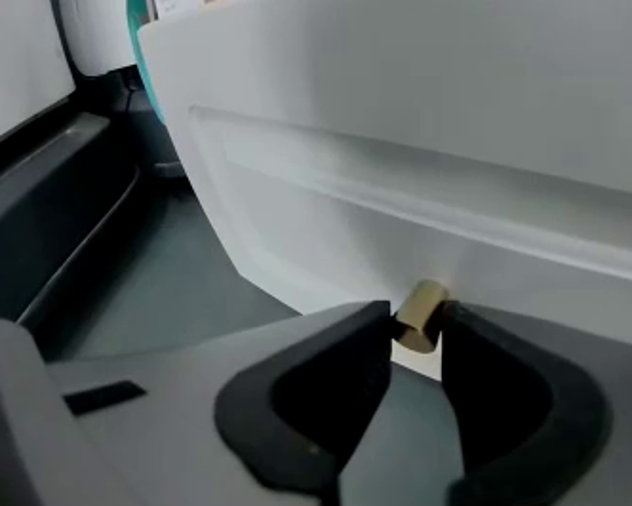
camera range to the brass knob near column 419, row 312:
11.1 centimeters.
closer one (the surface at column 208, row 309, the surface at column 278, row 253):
The surface at column 278, row 253.
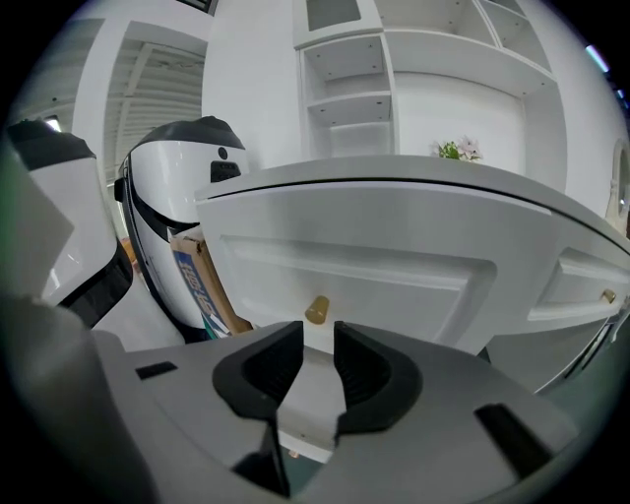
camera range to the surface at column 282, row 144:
66.0 centimeters.
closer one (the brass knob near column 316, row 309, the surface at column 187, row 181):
The brass knob near column 316, row 309.
